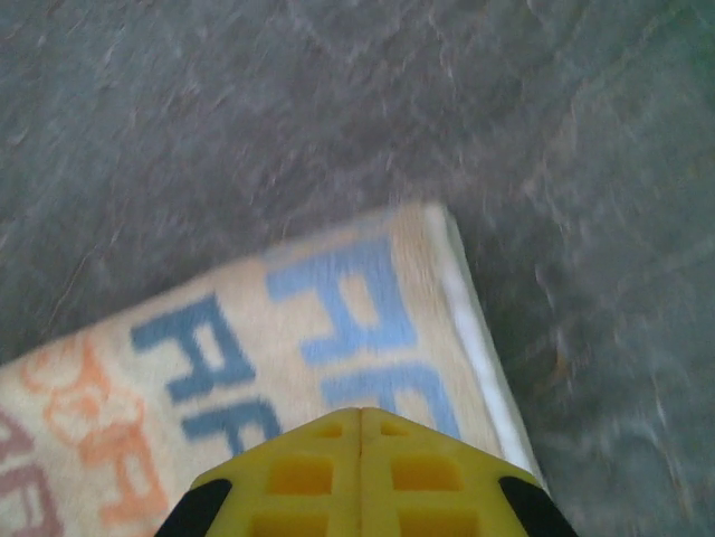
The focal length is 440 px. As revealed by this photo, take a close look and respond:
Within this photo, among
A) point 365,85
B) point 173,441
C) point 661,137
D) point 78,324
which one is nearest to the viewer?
point 661,137

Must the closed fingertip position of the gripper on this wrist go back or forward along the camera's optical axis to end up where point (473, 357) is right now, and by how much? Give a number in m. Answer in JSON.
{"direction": "forward", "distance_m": 0.028}

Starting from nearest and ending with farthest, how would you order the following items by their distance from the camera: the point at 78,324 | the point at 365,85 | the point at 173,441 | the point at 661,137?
the point at 661,137 → the point at 365,85 → the point at 173,441 → the point at 78,324

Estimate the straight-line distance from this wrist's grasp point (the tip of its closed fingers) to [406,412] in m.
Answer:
0.04

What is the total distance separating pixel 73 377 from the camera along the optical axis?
16.8cm

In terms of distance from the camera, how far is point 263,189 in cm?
15.4

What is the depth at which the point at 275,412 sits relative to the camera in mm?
148

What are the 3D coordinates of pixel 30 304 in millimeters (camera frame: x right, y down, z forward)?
(-152, 18, 198)

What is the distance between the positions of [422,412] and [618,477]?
5.8 cm

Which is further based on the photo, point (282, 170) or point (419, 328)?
point (282, 170)

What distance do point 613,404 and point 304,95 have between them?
0.13m

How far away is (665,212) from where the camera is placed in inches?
4.53

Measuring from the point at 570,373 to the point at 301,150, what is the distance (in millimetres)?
109

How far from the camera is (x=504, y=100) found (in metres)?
0.13

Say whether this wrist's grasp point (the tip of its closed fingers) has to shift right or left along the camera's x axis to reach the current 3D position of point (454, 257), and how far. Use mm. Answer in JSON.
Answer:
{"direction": "right", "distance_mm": 25}

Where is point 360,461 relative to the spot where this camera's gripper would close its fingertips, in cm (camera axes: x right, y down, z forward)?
(-0.1, -0.4, -2.5)

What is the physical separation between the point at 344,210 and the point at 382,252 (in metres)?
0.03

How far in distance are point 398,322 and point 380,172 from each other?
0.05 metres

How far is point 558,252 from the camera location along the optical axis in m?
0.12

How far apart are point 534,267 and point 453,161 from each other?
4.0 centimetres

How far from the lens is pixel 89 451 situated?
0.18m

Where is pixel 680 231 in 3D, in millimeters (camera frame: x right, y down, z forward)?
(84, -9, 114)

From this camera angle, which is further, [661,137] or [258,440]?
[258,440]

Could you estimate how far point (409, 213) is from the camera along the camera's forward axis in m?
0.12

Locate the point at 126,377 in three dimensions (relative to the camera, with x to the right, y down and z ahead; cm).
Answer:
(-8.8, 4.2, 16.2)

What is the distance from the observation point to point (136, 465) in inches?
6.73

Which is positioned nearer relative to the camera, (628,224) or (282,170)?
(628,224)
